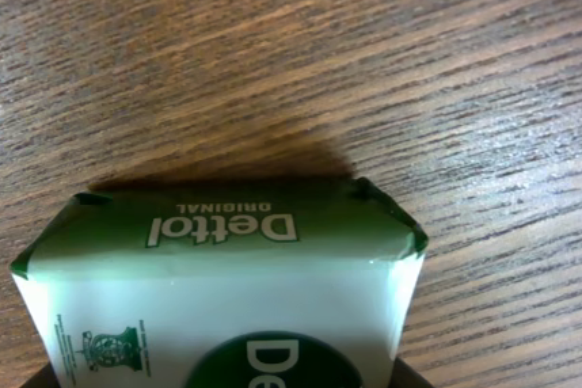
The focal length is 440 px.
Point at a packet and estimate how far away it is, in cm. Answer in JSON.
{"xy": [217, 295], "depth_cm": 5.7}
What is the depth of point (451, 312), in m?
0.097
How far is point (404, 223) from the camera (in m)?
0.061
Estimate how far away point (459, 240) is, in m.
0.088
